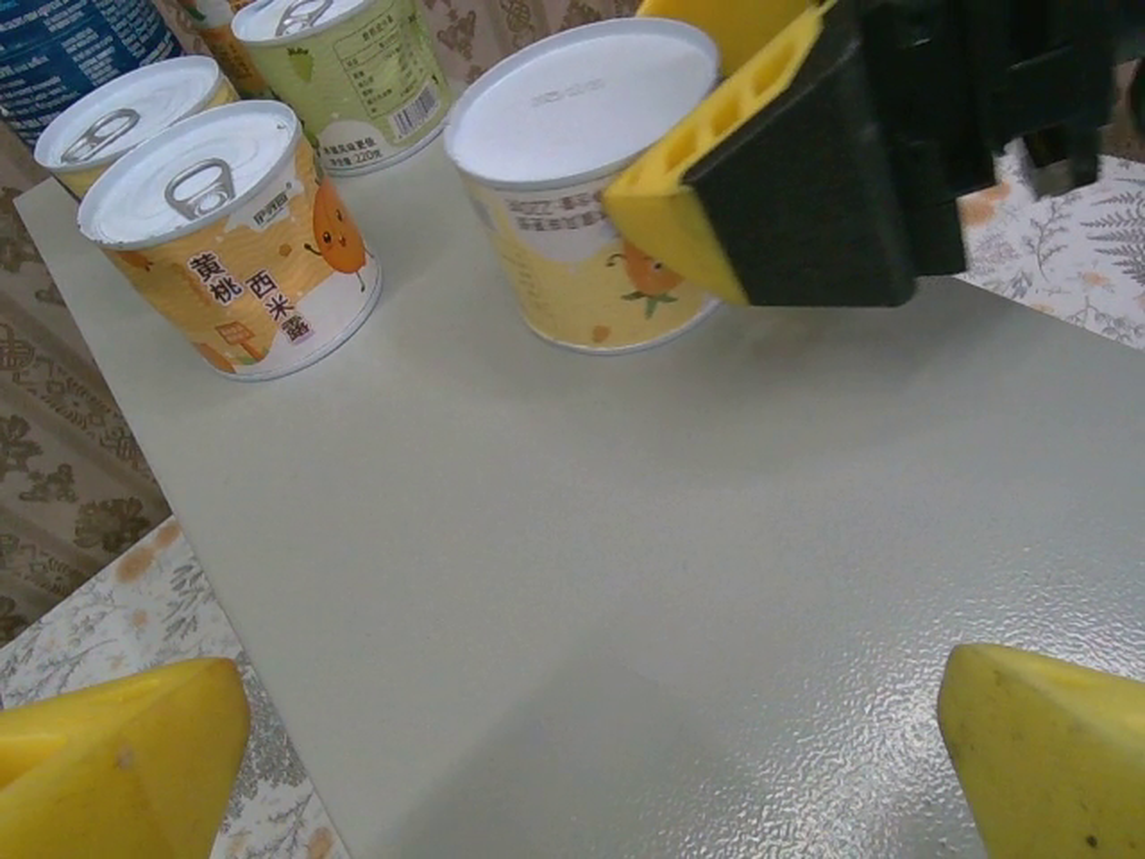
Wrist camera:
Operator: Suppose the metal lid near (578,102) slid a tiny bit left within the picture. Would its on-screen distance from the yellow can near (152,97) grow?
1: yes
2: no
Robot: 2
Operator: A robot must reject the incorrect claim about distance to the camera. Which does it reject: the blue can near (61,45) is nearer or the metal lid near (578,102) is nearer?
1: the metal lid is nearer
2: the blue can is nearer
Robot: 2
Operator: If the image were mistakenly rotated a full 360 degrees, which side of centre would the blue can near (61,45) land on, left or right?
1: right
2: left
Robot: 2
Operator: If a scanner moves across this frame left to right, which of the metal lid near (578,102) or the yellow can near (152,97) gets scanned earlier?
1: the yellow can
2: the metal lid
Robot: 1
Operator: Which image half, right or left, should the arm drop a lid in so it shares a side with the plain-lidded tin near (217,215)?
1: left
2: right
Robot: 1
